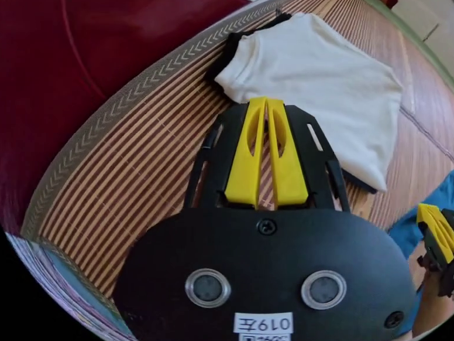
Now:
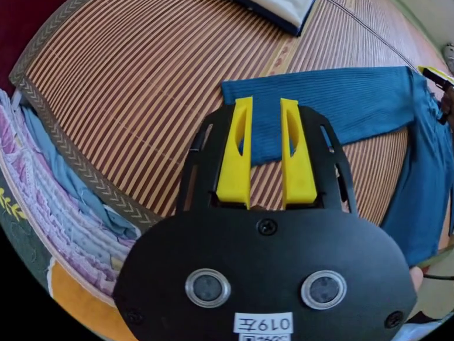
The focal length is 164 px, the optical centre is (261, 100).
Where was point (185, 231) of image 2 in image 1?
on the gripper
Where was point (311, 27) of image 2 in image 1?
hidden
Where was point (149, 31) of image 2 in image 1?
hidden
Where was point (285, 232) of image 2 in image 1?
on the gripper
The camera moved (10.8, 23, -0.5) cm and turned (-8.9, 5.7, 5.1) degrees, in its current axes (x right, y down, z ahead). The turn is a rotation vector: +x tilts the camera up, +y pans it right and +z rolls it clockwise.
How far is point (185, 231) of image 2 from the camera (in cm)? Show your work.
Match in image 1: it moves with the camera, so can't triangulate
Depth ≈ 4.3 cm
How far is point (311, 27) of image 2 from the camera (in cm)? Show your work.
Match in image 1: hidden, so can't triangulate
Depth ≈ 35.4 cm
